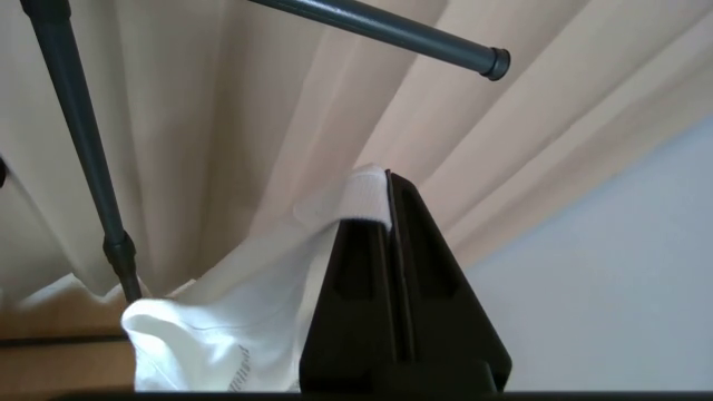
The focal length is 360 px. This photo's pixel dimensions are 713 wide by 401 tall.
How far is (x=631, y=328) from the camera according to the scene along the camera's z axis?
2.533 ft

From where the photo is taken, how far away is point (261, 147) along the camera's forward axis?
663 millimetres

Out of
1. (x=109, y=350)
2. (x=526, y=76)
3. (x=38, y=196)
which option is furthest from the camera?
(x=109, y=350)

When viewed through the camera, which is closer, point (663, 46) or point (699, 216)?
point (663, 46)

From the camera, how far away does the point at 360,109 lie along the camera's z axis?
0.59 m

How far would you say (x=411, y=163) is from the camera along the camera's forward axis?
74.2cm

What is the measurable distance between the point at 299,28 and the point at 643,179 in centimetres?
78.4

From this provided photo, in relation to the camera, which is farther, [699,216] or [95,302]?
[95,302]

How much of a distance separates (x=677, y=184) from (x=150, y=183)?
106.6 centimetres

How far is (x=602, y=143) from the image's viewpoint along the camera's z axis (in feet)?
2.45

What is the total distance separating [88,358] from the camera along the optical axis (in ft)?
3.24

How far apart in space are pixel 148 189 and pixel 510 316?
3.301ft

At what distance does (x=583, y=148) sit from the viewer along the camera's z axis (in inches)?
29.67

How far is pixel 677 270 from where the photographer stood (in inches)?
27.89

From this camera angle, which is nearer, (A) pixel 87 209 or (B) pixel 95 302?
(A) pixel 87 209

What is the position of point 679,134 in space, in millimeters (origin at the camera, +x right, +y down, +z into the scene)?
(649, -133, 710)

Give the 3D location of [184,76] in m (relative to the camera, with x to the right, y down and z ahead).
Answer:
(-0.240, -0.175, 0.501)

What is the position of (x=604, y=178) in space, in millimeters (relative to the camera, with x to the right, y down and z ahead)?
(580, -51, 828)

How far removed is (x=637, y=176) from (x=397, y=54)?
64.4cm

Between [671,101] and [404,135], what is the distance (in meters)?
0.50

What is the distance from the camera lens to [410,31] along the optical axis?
234mm

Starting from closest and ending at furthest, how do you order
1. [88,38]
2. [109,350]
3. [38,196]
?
[88,38], [38,196], [109,350]

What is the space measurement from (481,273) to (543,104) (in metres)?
0.67
